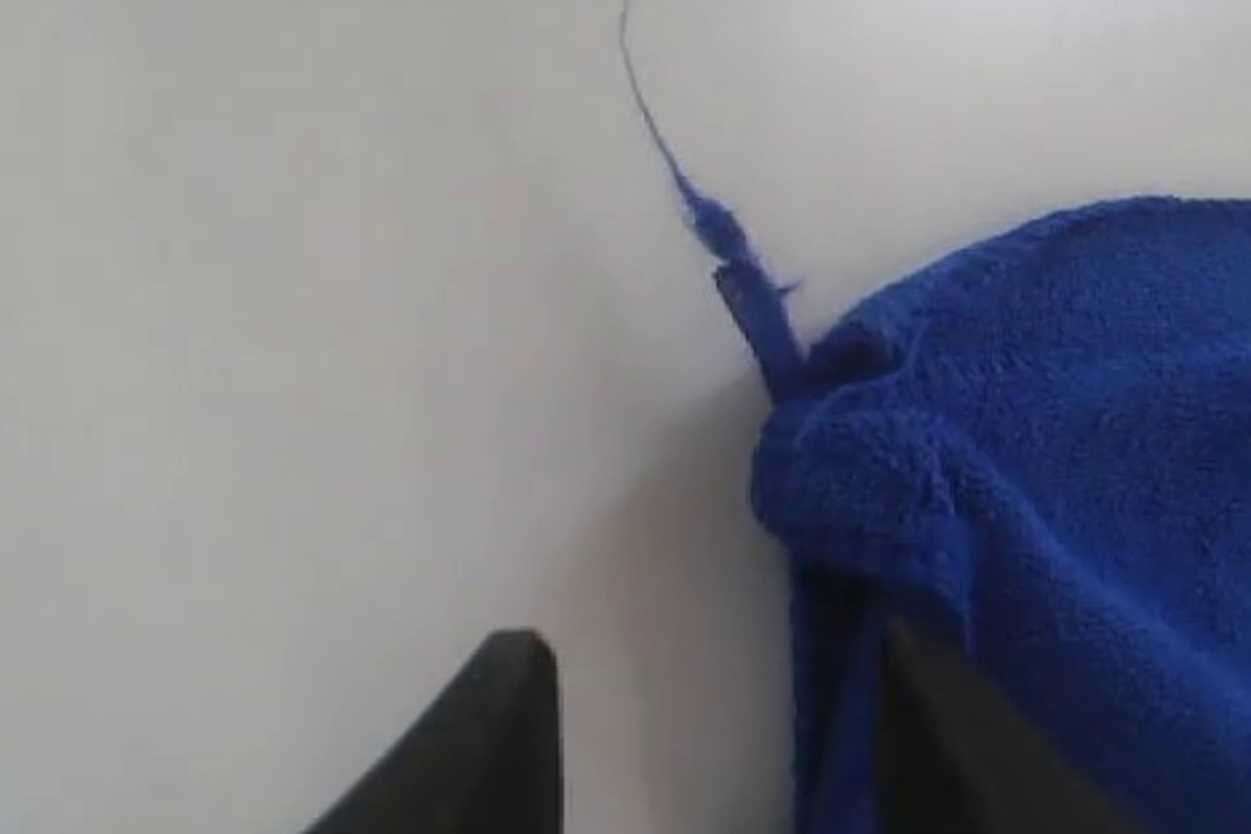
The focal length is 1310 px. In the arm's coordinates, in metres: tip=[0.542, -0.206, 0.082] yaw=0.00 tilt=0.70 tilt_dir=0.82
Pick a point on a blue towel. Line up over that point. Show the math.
Blue towel: at (1204, 461)
Where the gripper would land: (476, 670)
Gap right in the picture ≈ 0.109 m
Gap up in the picture ≈ 0.029 m
Picture right, in the arm's axes = (cos(yaw), sin(yaw)) = (cos(0.00), sin(0.00)) = (1.000, 0.000)
Picture up, in the arm's axes = (-sin(yaw), cos(yaw)) = (0.000, 1.000)
Move = gap right · picture right + gap up · picture up = 0.109 · (1.000, 0.000) + 0.029 · (0.000, 1.000) = (0.109, 0.029) m
Goal = tip + move = (0.542, -0.206) + (0.109, 0.029) = (0.651, -0.177) m
Distance to move = √(0.109² + 0.029²) = 0.113 m
Lined up to begin with (within 0.02 m)? 0.113 ≥ 0.02, so no
